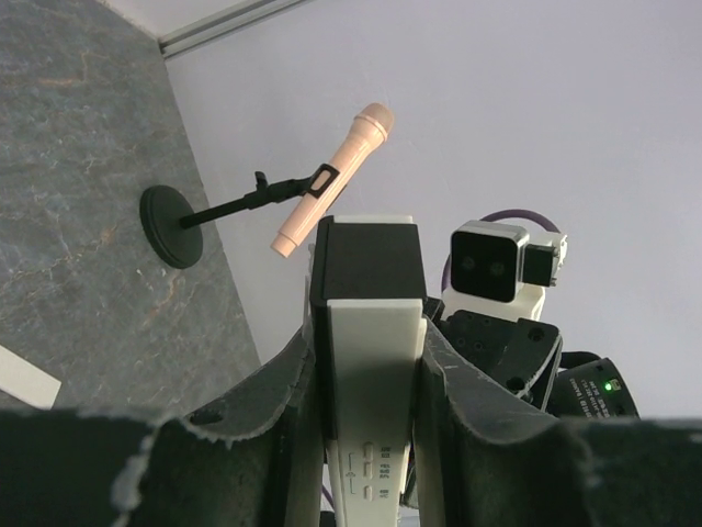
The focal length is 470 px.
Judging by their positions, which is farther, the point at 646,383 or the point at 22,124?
the point at 646,383

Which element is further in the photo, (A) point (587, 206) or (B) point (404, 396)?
(A) point (587, 206)

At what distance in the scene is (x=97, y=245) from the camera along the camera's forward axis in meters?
0.509

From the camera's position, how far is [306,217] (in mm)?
586

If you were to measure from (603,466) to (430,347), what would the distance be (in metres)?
0.079

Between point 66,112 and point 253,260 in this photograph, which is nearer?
point 66,112

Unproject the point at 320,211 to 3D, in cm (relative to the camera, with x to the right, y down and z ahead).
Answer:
(-3.7, -6.5, 59.6)

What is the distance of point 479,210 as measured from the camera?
776mm

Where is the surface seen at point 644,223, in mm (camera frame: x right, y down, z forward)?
(470, -64, 726)

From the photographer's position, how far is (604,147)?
0.733 meters

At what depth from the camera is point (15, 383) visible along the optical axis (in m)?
0.374

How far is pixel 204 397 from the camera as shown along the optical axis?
60.8cm

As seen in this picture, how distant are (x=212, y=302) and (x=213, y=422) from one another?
659mm

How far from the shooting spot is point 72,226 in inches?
19.02

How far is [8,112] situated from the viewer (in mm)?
451

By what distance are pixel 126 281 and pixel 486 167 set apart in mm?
557

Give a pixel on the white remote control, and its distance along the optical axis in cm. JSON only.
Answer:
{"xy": [374, 363], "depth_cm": 9.9}

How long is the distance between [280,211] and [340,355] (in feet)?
2.475
